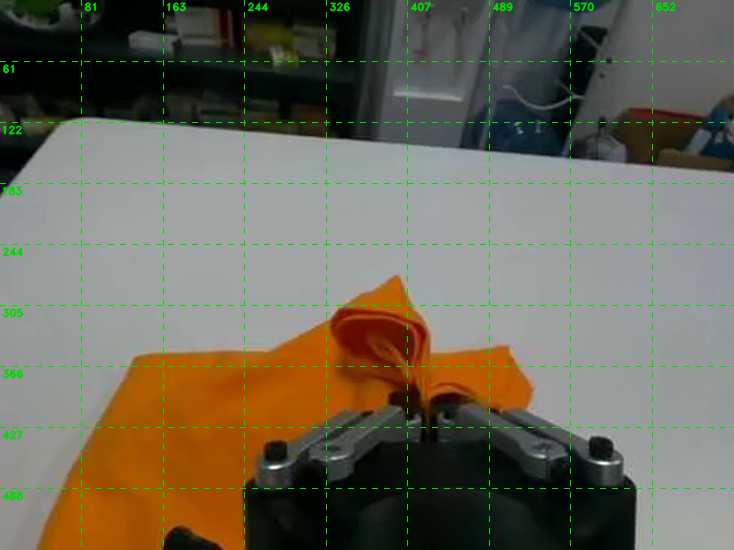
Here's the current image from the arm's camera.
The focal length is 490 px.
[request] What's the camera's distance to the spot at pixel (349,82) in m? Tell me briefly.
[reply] It's 1.622 metres away.
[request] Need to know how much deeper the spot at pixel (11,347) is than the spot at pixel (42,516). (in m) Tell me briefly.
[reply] Roughly 0.076 metres farther from the camera.
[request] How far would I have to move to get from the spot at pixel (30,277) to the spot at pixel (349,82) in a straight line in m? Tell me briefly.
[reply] Estimated: 1.387 metres.
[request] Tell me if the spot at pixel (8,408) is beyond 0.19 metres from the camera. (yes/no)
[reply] yes
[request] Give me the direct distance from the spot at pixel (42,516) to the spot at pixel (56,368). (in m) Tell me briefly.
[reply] Approximately 0.103 metres.
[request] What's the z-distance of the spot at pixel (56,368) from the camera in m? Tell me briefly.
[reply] 0.349 metres, roughly.
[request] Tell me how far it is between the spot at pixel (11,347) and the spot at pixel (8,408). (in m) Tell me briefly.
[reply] Just about 0.052 metres.
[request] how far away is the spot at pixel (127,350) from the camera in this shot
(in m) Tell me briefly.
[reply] The spot at pixel (127,350) sits about 0.365 metres away.
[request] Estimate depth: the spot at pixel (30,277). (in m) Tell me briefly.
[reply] That's 0.405 metres.
